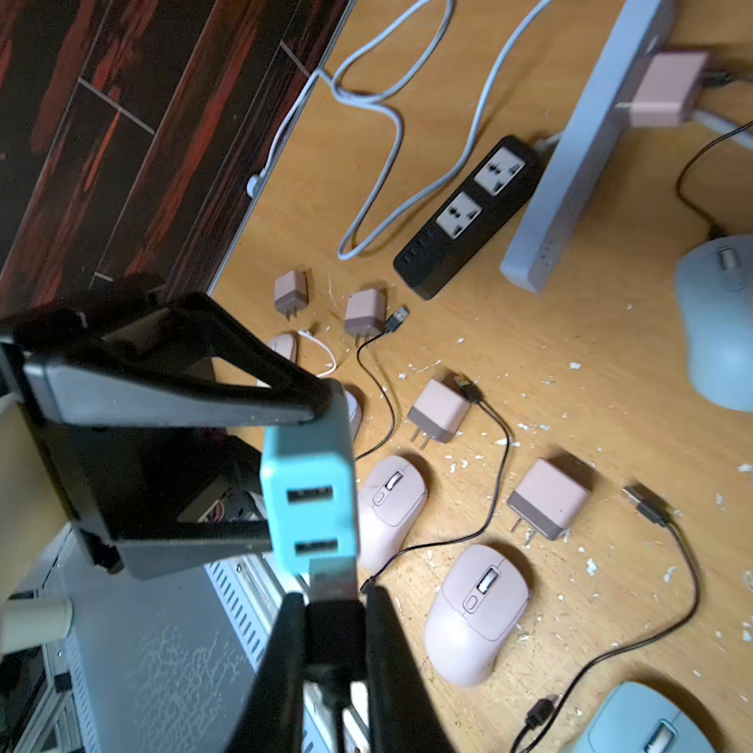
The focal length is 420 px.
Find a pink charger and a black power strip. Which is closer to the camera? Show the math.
Pink charger: pixel (546, 500), depth: about 31.5 cm
Black power strip: pixel (496, 189), depth: about 39.6 cm
Comparison: 31.5 < 39.6
Closer to the camera: pink charger
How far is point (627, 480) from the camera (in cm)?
30.8
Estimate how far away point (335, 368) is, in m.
0.51
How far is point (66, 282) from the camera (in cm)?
67.7
